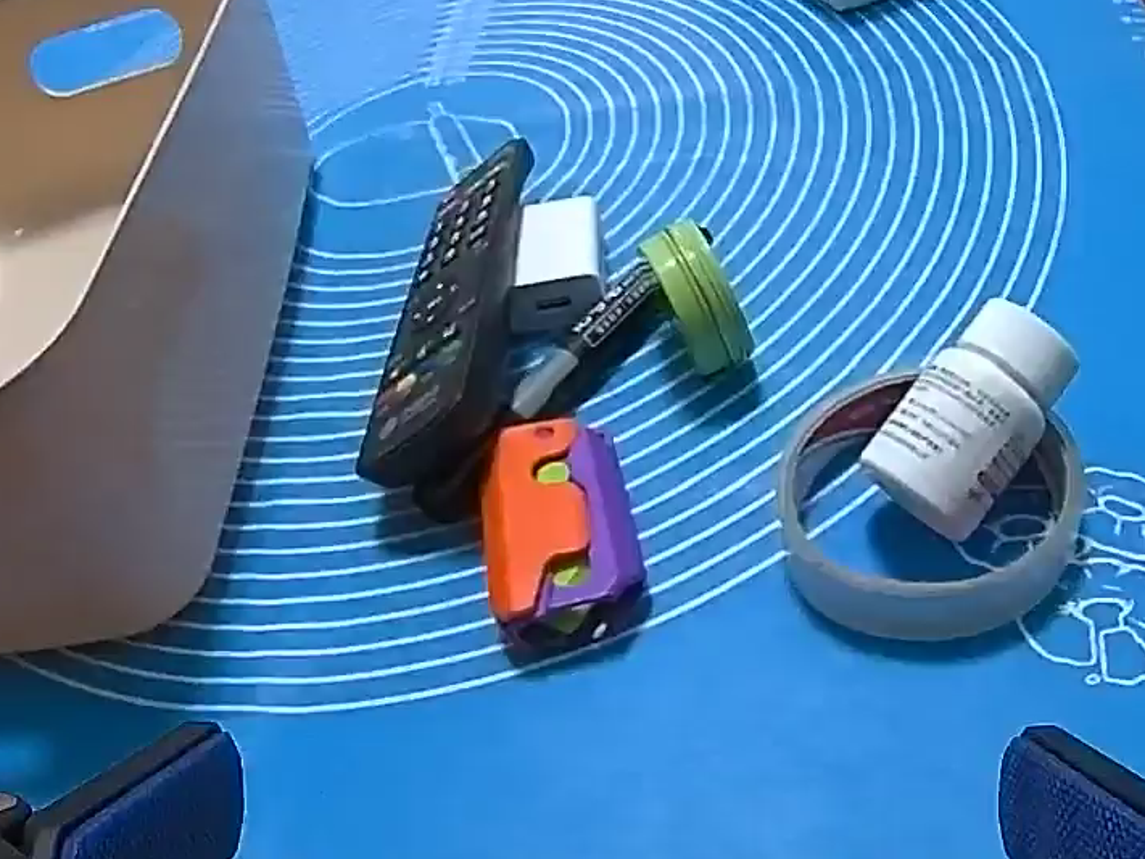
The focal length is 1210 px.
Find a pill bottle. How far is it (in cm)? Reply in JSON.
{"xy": [968, 423], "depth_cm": 31.0}
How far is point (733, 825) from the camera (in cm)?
29.3
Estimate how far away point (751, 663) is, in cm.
32.3
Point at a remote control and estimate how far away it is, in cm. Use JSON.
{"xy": [442, 394], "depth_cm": 35.0}
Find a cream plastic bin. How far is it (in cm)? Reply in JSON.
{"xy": [12, 182], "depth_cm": 52.6}
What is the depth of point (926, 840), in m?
0.280
